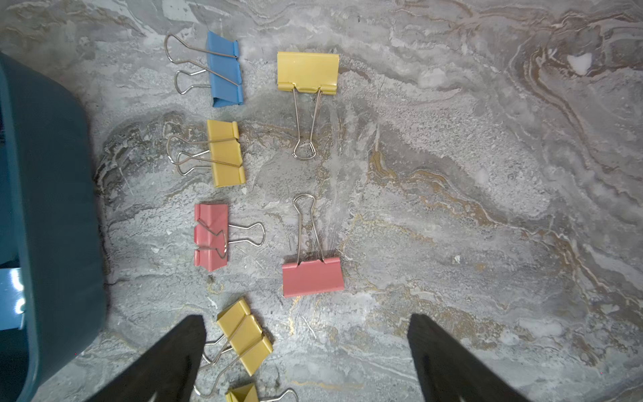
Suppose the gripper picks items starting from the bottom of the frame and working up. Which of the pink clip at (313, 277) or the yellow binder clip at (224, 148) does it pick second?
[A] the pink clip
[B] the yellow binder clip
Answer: B
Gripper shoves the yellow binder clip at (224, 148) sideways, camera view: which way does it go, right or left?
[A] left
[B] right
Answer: A
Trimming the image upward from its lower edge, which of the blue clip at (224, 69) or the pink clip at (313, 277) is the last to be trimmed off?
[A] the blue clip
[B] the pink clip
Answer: A
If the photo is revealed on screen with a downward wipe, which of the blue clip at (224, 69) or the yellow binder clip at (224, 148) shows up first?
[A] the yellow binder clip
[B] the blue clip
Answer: B
